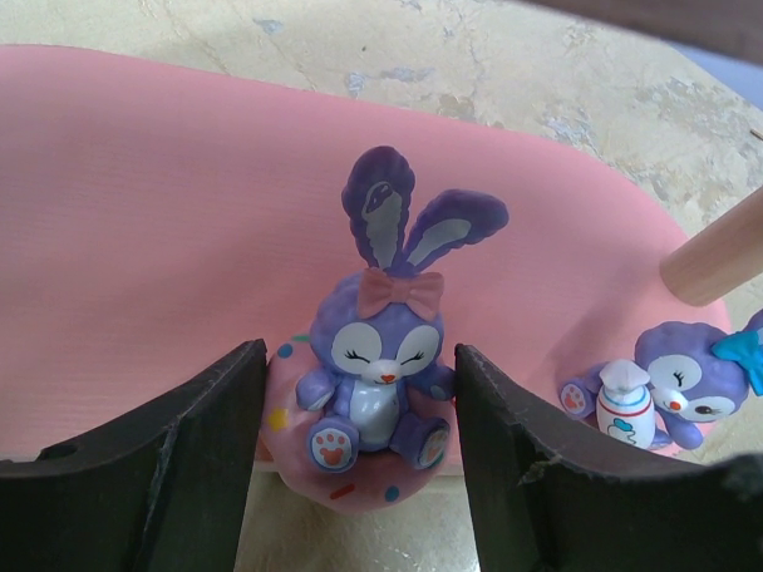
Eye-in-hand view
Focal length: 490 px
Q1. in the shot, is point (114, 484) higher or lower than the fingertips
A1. Lower

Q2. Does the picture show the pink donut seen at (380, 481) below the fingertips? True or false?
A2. True

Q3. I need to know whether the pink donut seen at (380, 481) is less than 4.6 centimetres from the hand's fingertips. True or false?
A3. True

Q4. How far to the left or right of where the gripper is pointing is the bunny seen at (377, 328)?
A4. Right by 0.6 centimetres

